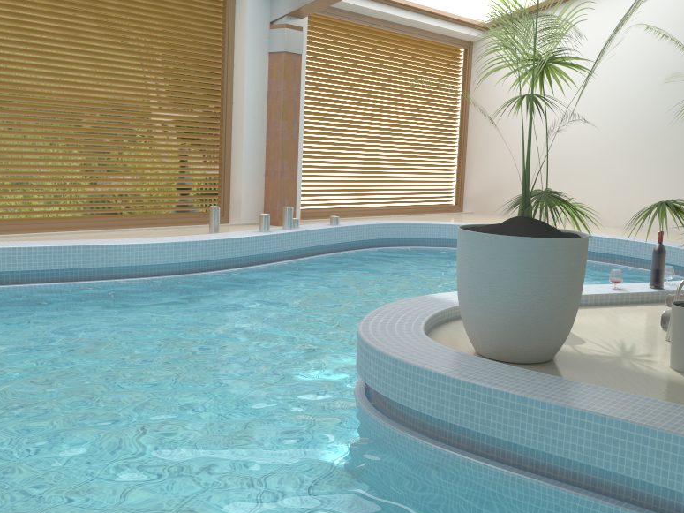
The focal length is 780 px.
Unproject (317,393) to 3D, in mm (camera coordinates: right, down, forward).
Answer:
(-127, 713, 4109)

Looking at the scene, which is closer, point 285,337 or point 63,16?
point 285,337

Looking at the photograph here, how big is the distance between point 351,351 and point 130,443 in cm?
190

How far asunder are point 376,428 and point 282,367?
3.53ft

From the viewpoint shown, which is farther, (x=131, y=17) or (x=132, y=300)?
(x=131, y=17)

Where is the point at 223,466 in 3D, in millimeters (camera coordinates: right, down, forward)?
(-466, 831, 3140)

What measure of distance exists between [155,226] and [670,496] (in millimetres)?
7408

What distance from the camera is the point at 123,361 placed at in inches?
180

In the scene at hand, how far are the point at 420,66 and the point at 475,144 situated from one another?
173cm

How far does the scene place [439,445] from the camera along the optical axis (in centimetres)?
342

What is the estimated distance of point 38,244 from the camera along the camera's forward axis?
22.5 feet

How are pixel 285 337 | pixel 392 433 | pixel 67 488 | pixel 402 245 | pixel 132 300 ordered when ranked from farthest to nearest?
1. pixel 402 245
2. pixel 132 300
3. pixel 285 337
4. pixel 392 433
5. pixel 67 488

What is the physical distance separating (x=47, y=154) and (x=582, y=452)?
7121 mm

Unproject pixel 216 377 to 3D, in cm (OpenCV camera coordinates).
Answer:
(-68, 66, 433)

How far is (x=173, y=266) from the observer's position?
7.57m

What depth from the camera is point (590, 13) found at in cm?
1214

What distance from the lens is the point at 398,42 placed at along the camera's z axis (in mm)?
12541

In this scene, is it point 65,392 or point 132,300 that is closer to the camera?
point 65,392

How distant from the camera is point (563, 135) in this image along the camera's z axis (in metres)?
12.6

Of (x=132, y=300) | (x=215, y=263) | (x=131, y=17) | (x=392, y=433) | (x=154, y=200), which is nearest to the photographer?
(x=392, y=433)

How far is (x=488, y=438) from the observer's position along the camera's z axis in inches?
131

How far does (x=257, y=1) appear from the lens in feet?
31.9

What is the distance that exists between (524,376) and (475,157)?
10790mm
